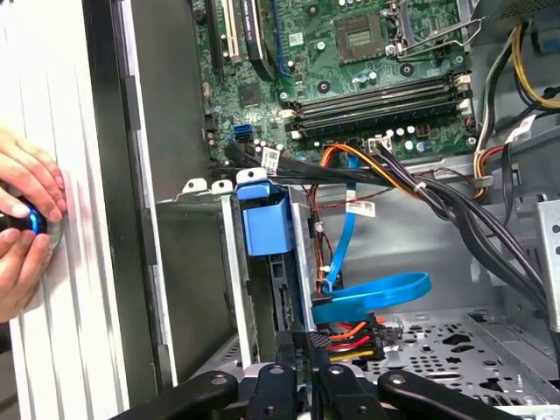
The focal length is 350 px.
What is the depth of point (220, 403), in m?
0.100
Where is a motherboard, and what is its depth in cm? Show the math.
Position in the image: (302, 76)
Endpoints: (202, 82), (467, 75)
Apparent span = sqrt((467 - 202)**2 + (82 - 75)**2) = 265 px
Actual span ~ 24.2 cm
Distance from the camera = focal length * actual span / apparent span = 350 * 24.2 / 265 = 32.0 cm
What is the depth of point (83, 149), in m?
0.401
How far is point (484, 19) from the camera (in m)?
0.272
